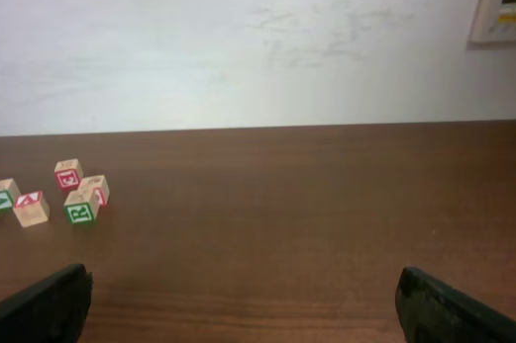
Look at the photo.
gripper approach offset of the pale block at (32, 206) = 259 mm
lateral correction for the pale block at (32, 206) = Left 258 mm
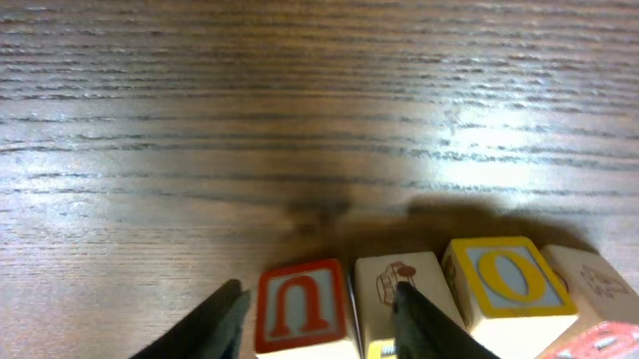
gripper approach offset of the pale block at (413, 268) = 15 mm
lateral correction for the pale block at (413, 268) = Right 33 mm
